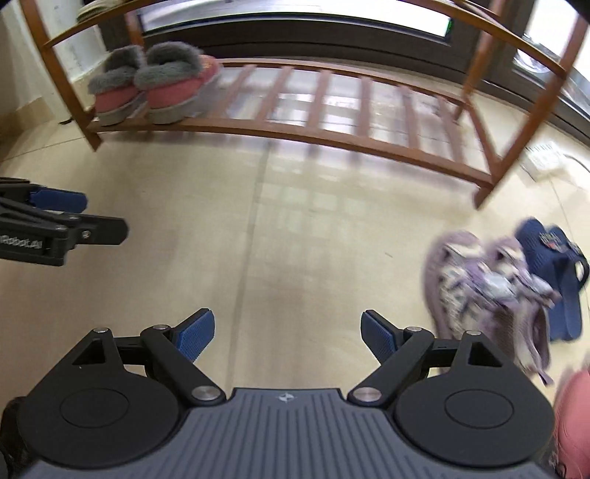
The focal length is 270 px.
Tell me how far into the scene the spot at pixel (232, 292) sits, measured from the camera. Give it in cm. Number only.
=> 29.2
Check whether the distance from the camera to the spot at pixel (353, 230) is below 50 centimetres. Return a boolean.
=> True
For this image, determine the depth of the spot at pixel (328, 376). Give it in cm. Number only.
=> 25.4
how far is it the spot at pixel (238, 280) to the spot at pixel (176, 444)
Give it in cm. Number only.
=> 26.2
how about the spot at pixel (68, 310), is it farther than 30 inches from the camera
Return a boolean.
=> False
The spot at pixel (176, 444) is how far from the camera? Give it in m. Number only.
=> 0.038
